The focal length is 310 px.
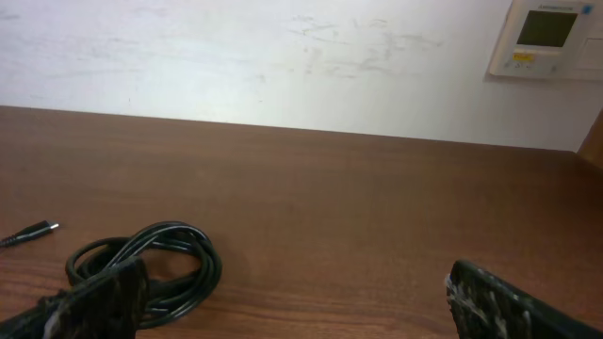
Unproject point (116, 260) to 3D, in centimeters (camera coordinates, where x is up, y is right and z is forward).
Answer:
(-8.7, -17.2, 28.6)

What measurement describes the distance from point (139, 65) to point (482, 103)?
0.671 meters

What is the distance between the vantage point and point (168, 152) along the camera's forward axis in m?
0.512

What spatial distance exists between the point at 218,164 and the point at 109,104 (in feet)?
1.044

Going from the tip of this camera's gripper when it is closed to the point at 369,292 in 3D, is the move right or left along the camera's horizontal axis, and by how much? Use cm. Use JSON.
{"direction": "right", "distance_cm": 7.0}

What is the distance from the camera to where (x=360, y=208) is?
0.418 m

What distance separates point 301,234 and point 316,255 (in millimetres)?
36

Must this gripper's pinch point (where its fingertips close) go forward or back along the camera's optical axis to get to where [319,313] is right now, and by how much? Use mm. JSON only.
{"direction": "forward", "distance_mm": 181}

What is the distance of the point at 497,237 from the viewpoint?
1.260 ft

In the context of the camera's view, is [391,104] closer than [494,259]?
No

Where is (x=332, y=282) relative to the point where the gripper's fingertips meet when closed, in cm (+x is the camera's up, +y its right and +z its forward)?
(-8.0, 3.3, 21.0)

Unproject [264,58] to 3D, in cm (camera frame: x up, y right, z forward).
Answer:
(20.4, -6.4, 56.9)

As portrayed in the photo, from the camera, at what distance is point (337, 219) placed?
0.392 meters

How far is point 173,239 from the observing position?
31.8 centimetres

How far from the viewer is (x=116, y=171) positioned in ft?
1.473

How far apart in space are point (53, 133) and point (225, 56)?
338 millimetres

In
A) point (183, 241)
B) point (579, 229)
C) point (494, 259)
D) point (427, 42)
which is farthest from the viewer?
point (427, 42)

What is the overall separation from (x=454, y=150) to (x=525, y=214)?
202mm

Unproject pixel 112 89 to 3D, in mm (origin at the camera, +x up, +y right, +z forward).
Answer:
(157, -373, 608)

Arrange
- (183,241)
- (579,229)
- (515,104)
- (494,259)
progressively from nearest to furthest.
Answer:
(183,241), (494,259), (579,229), (515,104)

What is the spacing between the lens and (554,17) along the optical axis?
511 millimetres

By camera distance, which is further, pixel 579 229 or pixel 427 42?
pixel 427 42

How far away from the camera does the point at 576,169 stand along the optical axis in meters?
0.577

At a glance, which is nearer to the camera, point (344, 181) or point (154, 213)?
point (154, 213)

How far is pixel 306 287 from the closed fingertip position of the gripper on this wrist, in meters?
0.219

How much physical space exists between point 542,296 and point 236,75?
55.4 centimetres

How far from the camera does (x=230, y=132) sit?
1.967ft
